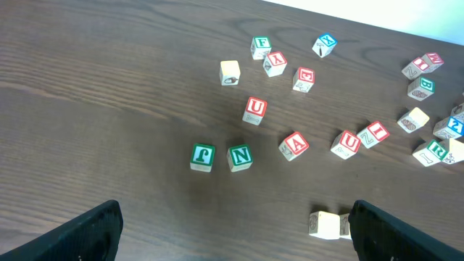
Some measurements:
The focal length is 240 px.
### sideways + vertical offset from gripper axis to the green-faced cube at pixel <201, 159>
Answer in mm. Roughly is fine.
Left by 44 millimeters; down by 106 millimeters.

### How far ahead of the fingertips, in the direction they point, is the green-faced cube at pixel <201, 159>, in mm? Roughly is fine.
Approx. 205 millimeters.

